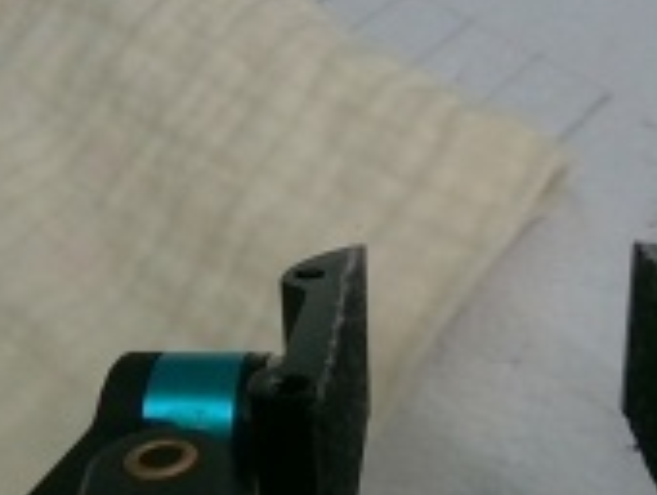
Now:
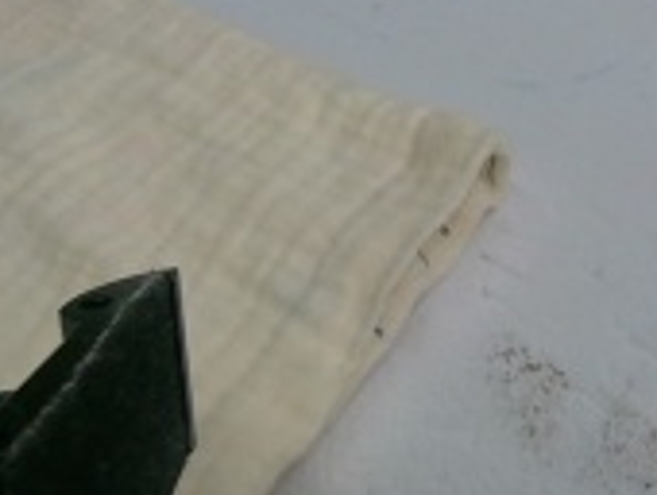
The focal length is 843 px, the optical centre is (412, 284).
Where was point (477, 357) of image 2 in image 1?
[638, 223]
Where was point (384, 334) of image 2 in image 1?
[541, 192]
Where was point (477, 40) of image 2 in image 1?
out of view
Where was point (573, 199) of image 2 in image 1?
out of view
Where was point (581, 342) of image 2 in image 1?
out of view
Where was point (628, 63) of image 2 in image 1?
out of view
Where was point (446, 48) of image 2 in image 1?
out of view
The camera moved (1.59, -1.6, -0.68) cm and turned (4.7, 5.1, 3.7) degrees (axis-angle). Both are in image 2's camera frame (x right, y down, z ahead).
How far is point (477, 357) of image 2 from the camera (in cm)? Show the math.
Match in image 1: (638, 223)
Lens distortion: small
Corrected for the turn = (638, 223) rotated by (-4.7, -5.1, -3.7) degrees = (557, 281)
Disparity in x = 557 - 477 = 80 px
Pixels from centre = 557 - 412 = 145 px
Depth = (focal length * move right - pixels from centre * move ahead) / disparity = (843 * 1.59 - 145 * (-0.68)) / 80 = (1340.37 - (-98.6)) / 80 = 1438.97 / 80 = 18.0 cm
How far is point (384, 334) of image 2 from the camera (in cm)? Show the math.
Match in image 1: (541, 192)
Lens distortion: small
Corrected for the turn = (541, 192) rotated by (-4.7, -5.1, -3.7) degrees = (461, 256)
Disparity in y = 256 - 334 = -78 px
Pixels from centre = 256 - 284 = -28 px
Depth = (focal length * move down - pixels from centre * move ahead) / disparity = (843 * (-1.6) - (-28) * (-0.68)) / (-78) = (-1348.8 - 19.04) / (-78) = -1367.84 / (-78) = 17.5 cm
